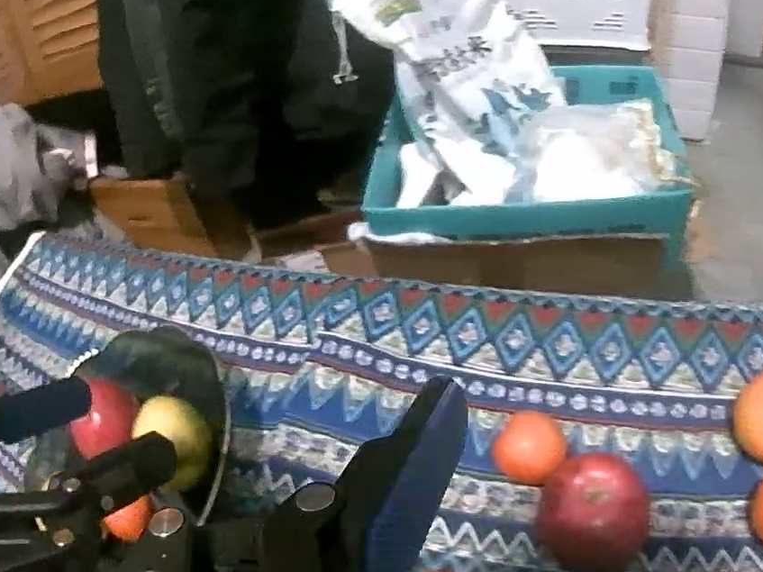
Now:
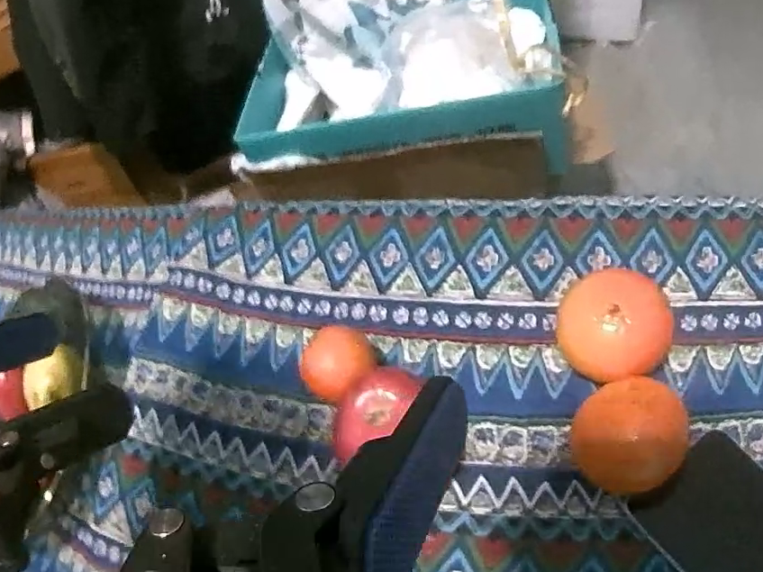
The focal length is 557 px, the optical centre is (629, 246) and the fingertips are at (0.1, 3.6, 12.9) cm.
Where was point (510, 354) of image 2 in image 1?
[684, 440]
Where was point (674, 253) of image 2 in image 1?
out of view
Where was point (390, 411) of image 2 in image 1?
[609, 489]
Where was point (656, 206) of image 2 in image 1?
out of view
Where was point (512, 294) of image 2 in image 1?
[683, 386]
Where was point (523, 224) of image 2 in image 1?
[691, 325]
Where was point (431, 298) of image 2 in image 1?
[607, 387]
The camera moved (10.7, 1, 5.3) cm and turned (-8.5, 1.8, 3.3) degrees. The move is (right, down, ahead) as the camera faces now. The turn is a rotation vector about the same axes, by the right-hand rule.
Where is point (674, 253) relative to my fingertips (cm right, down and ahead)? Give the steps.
Match in image 1: out of view, so can't triangulate
Estimated depth ≈ 36.7 cm
Right of the camera = (x − centre x) × depth / focal length = (674 − 629) × 36.7 / 557 = 3.0 cm
Down from the camera = (y − centre y) × depth / focal length = (253 − 246) × 36.7 / 557 = 0.5 cm
From the fingertips = (right, down, depth) − fingertips = (3.0, 0.5, 36.7) − (0.1, 3.6, 12.9) = (2.9, -3.1, 23.8) cm
Between the fingers? no
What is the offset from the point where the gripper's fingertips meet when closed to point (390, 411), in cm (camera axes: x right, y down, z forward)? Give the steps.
Match in image 1: (609, 489)
Lens distortion: too large to triangulate
Estimated depth ≈ 25.3 cm
Right of the camera ≈ -12.0 cm
Down from the camera ≈ 8.3 cm
From the fingertips = (right, down, depth) − fingertips = (-12.0, 8.3, 25.3) − (0.1, 3.6, 12.9) = (-12.1, 4.7, 12.4) cm
Between the fingers? no
